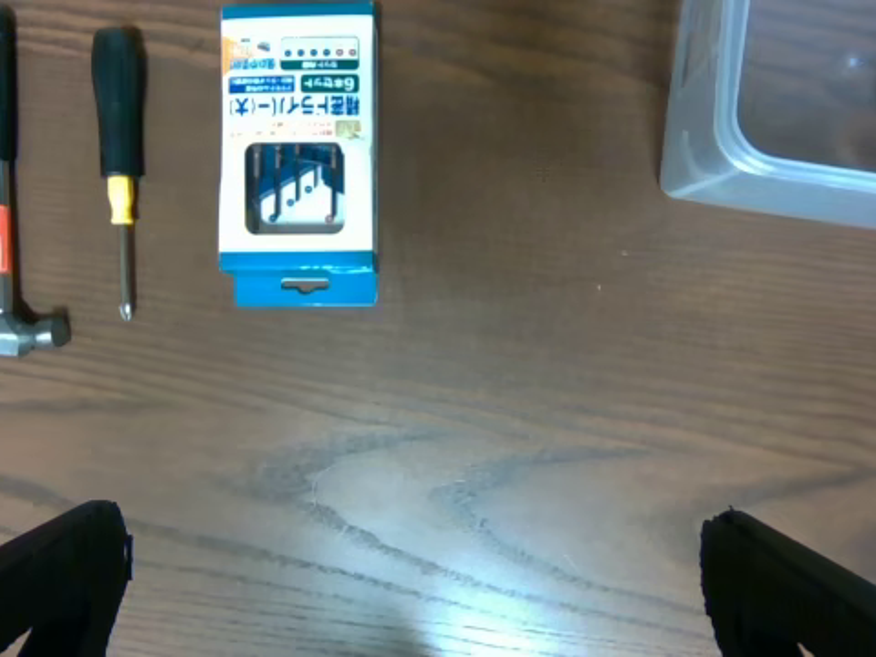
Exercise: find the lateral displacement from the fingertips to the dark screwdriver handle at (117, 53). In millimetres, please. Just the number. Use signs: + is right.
-154

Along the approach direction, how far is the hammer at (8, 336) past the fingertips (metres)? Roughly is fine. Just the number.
0.20

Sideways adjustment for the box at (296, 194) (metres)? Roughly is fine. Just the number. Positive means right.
-0.06

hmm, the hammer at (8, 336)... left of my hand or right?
left

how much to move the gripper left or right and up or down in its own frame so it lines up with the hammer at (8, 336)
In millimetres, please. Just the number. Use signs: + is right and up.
(-212, -66)

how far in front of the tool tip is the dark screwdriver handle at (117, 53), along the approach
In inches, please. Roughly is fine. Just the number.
10

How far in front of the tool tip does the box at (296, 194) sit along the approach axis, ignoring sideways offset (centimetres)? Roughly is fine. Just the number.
23

